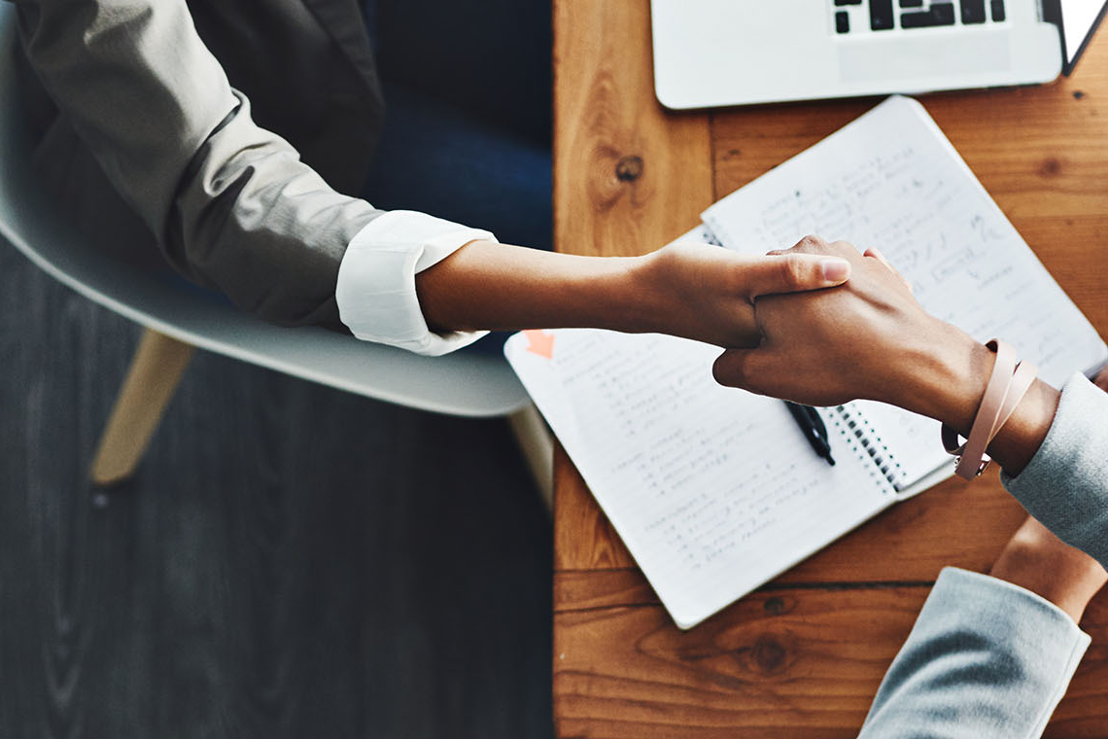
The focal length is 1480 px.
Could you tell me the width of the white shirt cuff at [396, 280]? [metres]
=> About 0.082 metres.
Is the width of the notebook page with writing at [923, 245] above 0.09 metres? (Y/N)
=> Y.
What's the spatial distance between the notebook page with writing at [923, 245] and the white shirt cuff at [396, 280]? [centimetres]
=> Around 32.6 centimetres.
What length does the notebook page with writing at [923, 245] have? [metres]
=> I'd put the notebook page with writing at [923, 245] at 0.216 metres.
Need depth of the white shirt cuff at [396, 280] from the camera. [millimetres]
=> The white shirt cuff at [396, 280] sits about 763 millimetres away.
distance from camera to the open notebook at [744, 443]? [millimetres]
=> Roughly 846 millimetres.
